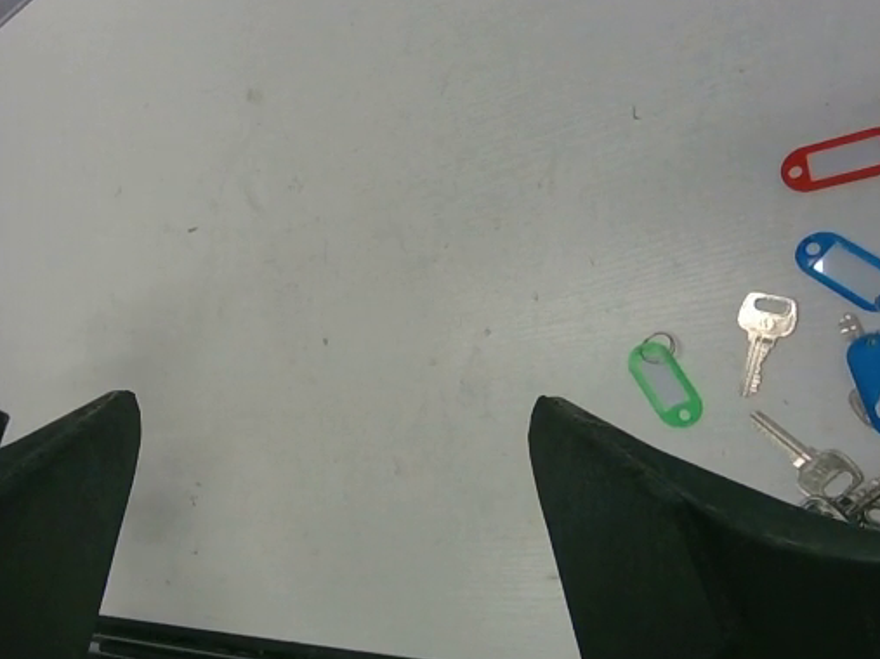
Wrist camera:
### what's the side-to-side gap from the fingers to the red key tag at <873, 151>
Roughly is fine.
Right by 25 centimeters

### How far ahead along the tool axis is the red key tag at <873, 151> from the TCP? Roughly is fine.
18 centimeters

